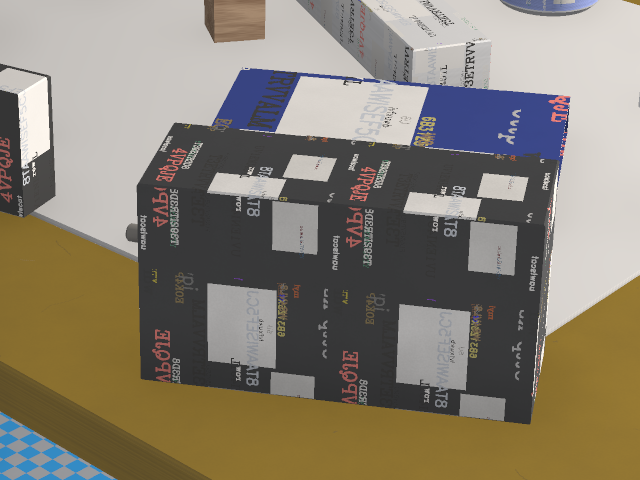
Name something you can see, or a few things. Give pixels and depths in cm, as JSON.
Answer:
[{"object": "box", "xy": [346, 270], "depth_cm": 89.5}]

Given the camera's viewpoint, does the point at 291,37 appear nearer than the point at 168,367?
No

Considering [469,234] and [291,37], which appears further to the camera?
[291,37]

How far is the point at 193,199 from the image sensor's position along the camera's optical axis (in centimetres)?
89.3

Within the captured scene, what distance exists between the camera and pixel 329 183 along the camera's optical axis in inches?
35.37

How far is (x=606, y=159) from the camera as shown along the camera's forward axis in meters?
1.137

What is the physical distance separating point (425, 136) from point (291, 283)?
0.226 metres

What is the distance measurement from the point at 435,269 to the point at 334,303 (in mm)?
46

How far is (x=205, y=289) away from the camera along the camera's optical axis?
2.990ft

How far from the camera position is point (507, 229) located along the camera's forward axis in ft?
2.862

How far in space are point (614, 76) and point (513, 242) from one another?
383 mm

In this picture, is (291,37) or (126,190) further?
(291,37)

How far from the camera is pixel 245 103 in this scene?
3.735 ft

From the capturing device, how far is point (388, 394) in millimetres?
918

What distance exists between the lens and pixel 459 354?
90.3 cm

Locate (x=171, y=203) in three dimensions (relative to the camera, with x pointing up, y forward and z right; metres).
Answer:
(0.015, 0.895, -0.061)

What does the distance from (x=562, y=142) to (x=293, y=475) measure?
34.2 centimetres

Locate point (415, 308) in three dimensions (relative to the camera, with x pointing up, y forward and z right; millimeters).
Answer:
(-28, 897, 39)
